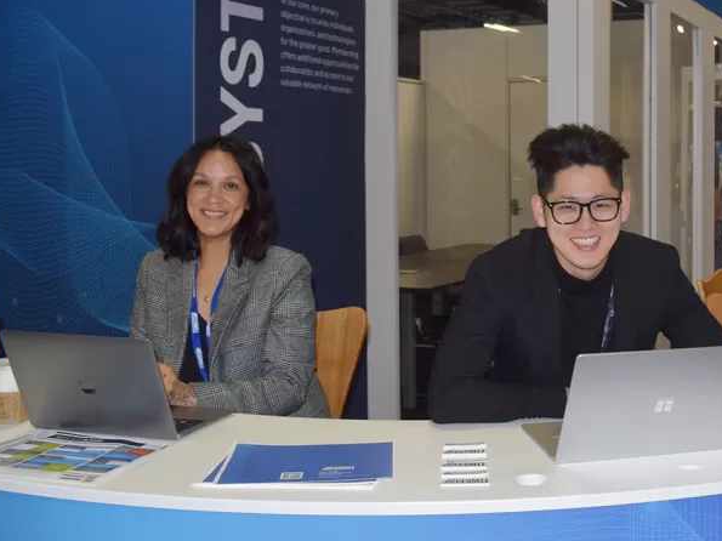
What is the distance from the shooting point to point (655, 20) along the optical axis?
5.55 meters

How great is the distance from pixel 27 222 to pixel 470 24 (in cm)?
211

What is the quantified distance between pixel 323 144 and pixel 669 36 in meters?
2.54

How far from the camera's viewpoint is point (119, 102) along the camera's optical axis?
365 centimetres

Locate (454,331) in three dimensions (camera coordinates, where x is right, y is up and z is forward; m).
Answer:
(0.23, -0.15, 2.51)

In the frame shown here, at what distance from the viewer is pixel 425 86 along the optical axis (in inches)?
187

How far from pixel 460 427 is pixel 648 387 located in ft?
1.77

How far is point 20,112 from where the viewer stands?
391 cm

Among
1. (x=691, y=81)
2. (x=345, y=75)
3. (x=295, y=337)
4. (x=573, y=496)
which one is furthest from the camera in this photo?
(x=691, y=81)

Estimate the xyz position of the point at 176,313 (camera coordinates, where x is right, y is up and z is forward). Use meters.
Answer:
(-0.52, -0.12, 2.94)

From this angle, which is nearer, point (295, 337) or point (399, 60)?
point (295, 337)

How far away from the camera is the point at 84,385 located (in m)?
2.06

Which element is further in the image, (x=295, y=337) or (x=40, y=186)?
(x=40, y=186)

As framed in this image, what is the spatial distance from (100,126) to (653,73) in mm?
3220

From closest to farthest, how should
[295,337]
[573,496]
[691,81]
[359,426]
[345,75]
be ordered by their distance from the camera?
[573,496]
[359,426]
[295,337]
[345,75]
[691,81]

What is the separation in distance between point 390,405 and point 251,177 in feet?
6.73

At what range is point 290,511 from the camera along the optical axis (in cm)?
170

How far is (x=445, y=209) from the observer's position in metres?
4.73

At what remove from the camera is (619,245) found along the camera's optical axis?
8.70 feet

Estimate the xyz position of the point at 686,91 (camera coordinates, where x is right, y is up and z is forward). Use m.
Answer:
(2.06, 1.13, 6.51)

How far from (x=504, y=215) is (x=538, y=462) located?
286 cm

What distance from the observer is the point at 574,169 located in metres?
2.42
